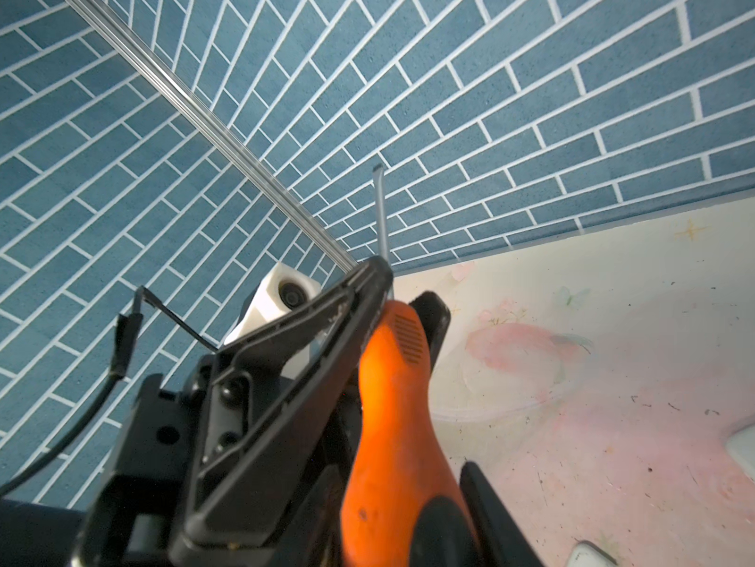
* **fingertip move to the orange-and-black-handled steel screwdriver (centimeters):** 0.2 to the right, 2.6 up and 1.7 back
